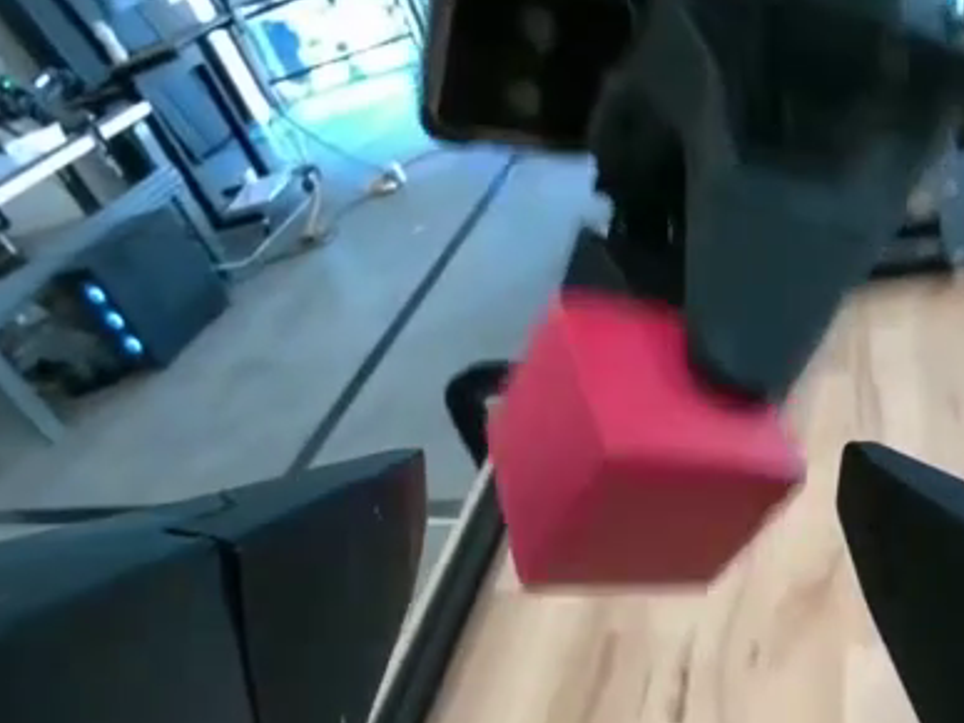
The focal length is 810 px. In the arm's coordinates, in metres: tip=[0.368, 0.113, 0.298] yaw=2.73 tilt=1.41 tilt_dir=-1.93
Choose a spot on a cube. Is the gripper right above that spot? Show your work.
Cube: at (638, 447)
Going straight down, the gripper lands at: (630, 483)
Error right in the picture ≈ 0.004 m
Error up in the picture ≈ -0.009 m, after correcting for the viewing angle (in raw pixels, the point is above the landing spot)
Picture right, in the arm's axes = (cos(yaw), sin(yaw)) = (cos(2.73), sin(2.73)) = (-0.916, 0.400)
Picture up, in the arm's axes = (-sin(yaw), cos(yaw)) = (-0.400, -0.916)
Move = error right · picture right + error up · picture up = 0.004 · (-0.916, 0.400) + (-0.009) · (-0.400, -0.916) = (0.000, 0.010) m
New position = tip + move = (0.368, 0.113) + (0.000, 0.010) = (0.368, 0.123) m
Length of the move = √(0.000² + 0.010²) = 0.010 m
Lined up (within 0.02 m)? 0.010 < 0.02, so yes
